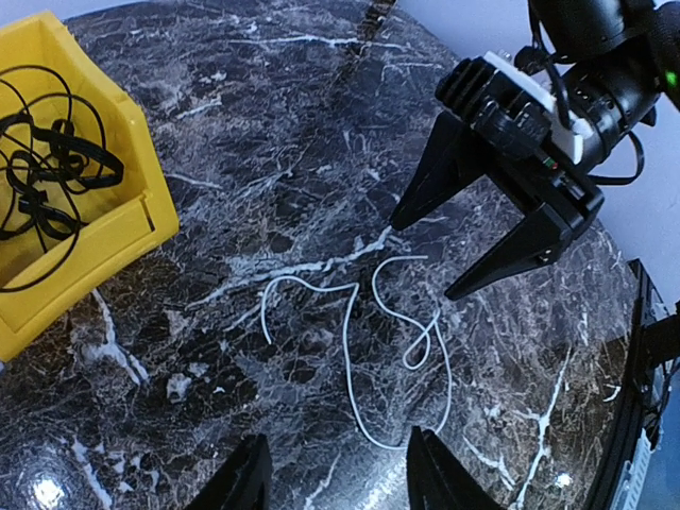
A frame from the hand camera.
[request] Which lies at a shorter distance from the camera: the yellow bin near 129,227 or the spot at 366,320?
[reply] yellow bin near 129,227
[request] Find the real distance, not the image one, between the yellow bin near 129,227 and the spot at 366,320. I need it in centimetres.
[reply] 15.5
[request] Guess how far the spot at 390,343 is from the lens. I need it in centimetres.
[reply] 23.7
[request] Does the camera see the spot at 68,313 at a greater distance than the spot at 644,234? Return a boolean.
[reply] false
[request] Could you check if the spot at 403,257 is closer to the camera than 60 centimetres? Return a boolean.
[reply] true
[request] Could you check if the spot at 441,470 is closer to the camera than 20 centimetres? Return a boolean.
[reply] true
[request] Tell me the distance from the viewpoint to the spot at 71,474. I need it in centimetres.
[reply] 12.8
